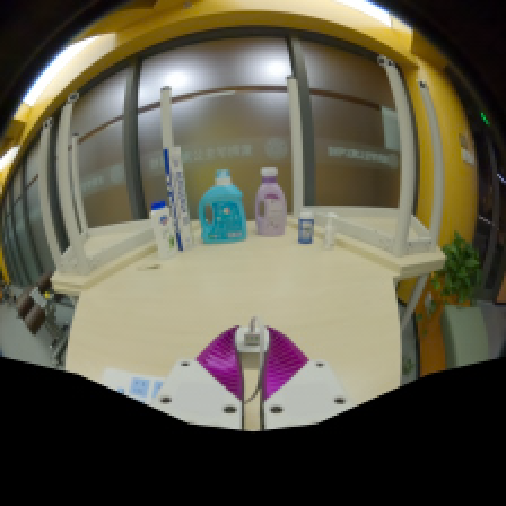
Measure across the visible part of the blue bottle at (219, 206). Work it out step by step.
Real span ≈ 16.6 cm
Endpoints: (199, 206), (242, 206)
Apparent span = 242 - 199 = 43 px
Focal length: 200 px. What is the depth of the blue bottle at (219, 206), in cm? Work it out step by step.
Depth = focal length * real span / apparent span = 200 * 16.6 / 43 = 77.2 cm
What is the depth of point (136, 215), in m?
1.02
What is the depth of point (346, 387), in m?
0.23
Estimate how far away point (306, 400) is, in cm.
6.3
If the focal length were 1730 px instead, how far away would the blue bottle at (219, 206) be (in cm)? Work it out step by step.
Depth = focal length * real span / apparent span = 1730 * 16.6 / 43 = 667.9 cm
